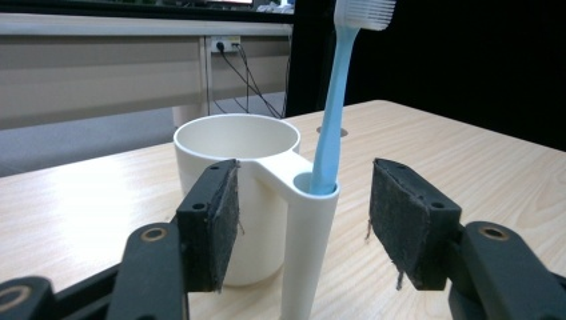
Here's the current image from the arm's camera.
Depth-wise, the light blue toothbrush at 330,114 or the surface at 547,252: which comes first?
light blue toothbrush at 330,114
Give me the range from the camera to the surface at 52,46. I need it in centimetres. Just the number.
110
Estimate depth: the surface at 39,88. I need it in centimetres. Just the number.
112
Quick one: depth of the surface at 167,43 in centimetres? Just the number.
134
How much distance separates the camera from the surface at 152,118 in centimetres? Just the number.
223
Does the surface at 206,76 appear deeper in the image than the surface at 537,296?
yes
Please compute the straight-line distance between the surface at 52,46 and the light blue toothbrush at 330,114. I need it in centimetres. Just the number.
139
